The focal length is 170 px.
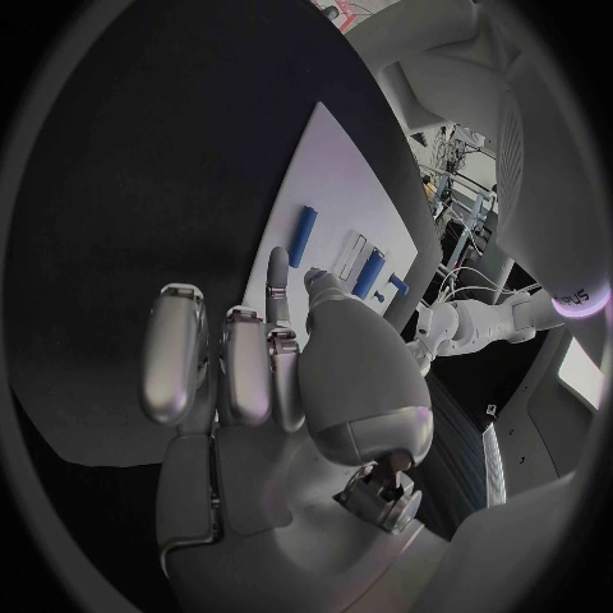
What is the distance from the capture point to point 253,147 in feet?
0.35

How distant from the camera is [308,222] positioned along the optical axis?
0.15 m

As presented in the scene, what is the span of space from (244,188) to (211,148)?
38 millimetres

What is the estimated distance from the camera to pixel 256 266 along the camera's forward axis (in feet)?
0.54

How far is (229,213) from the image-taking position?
4.99 inches

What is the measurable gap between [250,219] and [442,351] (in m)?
0.49

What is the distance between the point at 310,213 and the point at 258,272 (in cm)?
6.9

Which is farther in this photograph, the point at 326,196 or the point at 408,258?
the point at 408,258

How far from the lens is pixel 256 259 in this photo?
16.0cm

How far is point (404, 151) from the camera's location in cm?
18.9

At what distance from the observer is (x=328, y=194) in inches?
6.53

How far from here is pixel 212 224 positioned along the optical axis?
122 mm

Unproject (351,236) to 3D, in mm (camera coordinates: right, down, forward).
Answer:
(65, -74, 216)

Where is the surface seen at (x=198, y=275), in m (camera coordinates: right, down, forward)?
(-0.092, -0.022, 0.135)

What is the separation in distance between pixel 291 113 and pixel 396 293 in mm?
418

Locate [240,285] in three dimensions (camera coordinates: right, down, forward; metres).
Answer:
(-0.062, -0.017, 0.167)

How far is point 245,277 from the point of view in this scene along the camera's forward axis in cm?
16.5

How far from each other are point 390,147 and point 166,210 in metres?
0.26

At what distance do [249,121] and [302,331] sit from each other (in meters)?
0.21

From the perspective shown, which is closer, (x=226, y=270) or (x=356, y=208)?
(x=226, y=270)

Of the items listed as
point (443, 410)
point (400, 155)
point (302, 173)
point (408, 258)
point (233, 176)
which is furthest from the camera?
point (443, 410)

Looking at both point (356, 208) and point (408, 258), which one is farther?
point (408, 258)

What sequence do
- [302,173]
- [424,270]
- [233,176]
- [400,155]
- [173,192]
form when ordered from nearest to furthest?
[173,192] < [233,176] < [302,173] < [400,155] < [424,270]
